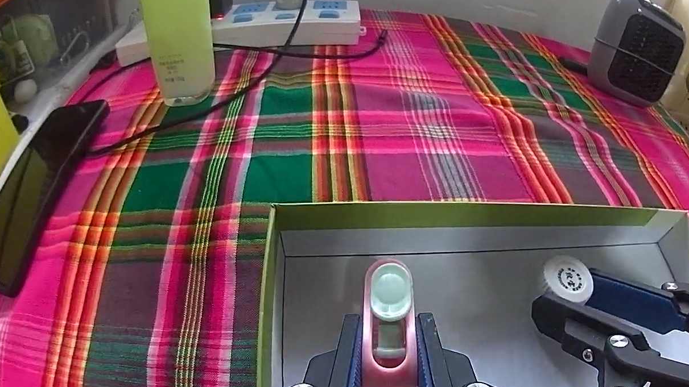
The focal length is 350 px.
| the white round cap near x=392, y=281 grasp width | 1.5 cm |
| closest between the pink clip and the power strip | the pink clip |
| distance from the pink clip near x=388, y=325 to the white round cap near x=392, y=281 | 1.6 cm |
